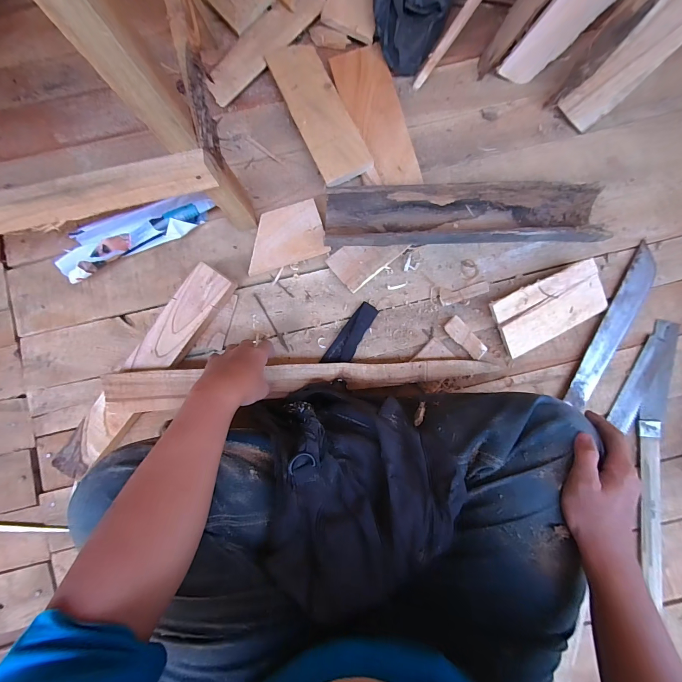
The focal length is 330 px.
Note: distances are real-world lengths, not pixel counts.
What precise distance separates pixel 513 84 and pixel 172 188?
0.609 meters

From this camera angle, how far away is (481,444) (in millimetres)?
379

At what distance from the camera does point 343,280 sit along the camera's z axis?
54.6 centimetres

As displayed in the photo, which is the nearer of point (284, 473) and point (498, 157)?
point (284, 473)

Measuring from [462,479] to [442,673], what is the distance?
167 mm

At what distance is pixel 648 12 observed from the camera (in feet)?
1.465

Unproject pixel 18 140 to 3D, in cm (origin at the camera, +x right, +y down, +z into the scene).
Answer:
(-55.6, -34.5, 56.4)

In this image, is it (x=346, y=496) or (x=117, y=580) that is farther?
(x=346, y=496)

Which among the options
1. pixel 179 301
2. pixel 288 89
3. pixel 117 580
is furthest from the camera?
pixel 288 89

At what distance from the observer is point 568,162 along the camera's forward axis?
57.8cm

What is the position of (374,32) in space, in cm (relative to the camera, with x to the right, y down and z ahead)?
(5.6, -51.4, 55.3)

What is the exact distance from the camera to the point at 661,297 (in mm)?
554

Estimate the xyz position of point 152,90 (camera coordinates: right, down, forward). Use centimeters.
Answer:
(-16.7, -22.2, 29.2)

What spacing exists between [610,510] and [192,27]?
700mm

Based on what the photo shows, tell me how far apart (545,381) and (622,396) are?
0.408ft

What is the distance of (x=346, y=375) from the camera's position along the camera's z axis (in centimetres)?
51.4

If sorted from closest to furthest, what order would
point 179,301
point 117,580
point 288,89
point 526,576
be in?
1. point 117,580
2. point 526,576
3. point 179,301
4. point 288,89

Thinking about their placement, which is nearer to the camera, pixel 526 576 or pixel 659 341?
pixel 526 576

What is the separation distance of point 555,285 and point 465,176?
23.9 cm

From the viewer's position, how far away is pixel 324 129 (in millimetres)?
544

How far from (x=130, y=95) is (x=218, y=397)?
0.289m

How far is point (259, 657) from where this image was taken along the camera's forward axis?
32.9 centimetres

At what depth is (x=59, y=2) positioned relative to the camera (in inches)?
8.65
